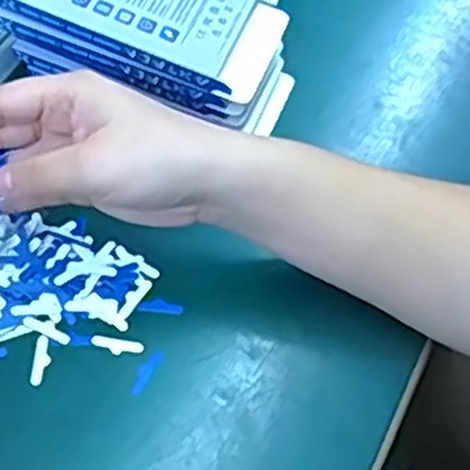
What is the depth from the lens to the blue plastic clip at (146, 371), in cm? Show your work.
Opposite edges: (160, 352), (133, 395)
True span across the line of sight: about 2.6 cm
Apparent span = sqrt((160 - 133)^2 + (395 - 352)^2) = 51 px
Focal length: about 780 px
Depth = focal length * true span / apparent span = 780 * 2.6 / 51 = 39.8 cm
